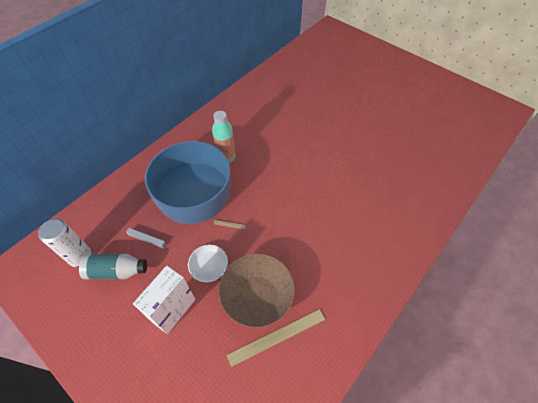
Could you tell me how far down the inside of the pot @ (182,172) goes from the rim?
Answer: 0.076 m
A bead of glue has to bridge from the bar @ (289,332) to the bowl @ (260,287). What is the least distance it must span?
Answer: 0.028 m
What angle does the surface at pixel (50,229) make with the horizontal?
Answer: 0 degrees
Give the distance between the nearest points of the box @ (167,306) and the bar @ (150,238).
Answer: 0.110 m
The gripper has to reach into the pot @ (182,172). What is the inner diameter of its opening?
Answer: 0.190 m
